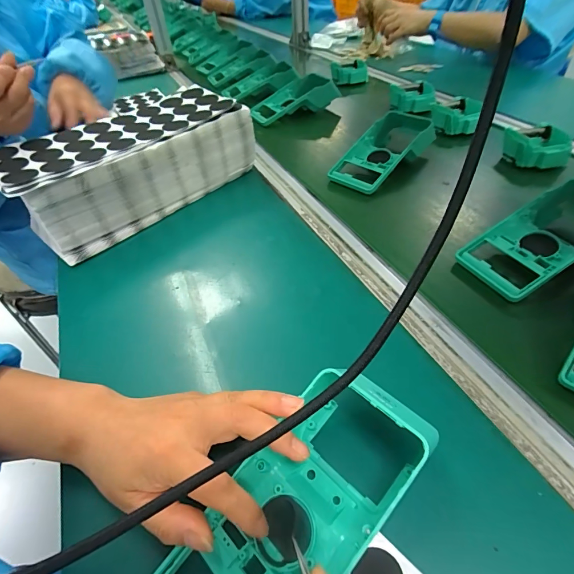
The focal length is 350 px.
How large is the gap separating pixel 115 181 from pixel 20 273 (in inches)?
18.27

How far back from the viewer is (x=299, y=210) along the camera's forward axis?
1.576 ft

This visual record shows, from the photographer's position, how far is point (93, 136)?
17.82 inches

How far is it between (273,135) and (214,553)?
67.6 centimetres

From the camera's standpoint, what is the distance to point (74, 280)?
0.42 metres

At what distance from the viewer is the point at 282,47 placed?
4.009 ft

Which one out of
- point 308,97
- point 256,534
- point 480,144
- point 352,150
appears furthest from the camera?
point 308,97

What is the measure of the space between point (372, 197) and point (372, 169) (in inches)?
2.21

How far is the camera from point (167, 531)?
197 mm

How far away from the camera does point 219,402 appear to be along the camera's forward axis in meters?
0.23

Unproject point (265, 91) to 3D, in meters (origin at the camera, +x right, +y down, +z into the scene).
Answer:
(-0.051, -0.463, 0.832)

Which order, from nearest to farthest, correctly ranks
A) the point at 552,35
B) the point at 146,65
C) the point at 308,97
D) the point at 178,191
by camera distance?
the point at 178,191
the point at 308,97
the point at 552,35
the point at 146,65

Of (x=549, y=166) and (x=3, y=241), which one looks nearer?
(x=549, y=166)

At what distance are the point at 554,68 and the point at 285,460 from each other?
122.1 centimetres

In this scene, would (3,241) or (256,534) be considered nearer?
(256,534)

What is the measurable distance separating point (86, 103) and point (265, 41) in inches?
39.10

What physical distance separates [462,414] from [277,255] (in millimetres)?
248

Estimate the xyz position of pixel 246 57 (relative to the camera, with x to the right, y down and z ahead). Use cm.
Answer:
(-11.2, -62.9, 96.6)

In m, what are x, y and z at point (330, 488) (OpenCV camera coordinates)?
(0.029, 0.133, 0.232)

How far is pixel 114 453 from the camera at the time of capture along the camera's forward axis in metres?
0.21

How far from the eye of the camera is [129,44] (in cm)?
96.4

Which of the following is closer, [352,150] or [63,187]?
[63,187]

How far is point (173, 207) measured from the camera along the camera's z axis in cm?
48.9
